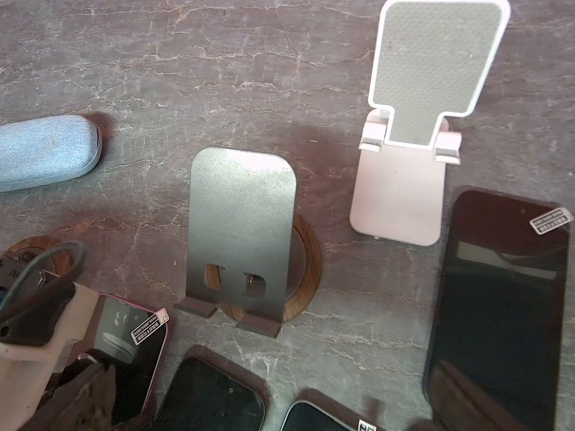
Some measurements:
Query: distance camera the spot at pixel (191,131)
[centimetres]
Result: 32.5 cm.
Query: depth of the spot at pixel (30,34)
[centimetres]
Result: 41.4 cm.
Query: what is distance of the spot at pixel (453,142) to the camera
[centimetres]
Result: 24.0 cm.
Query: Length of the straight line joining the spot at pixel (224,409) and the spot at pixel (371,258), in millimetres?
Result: 148 mm.
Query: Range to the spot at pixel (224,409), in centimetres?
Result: 23.4 cm.
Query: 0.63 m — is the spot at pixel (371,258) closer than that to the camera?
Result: Yes.
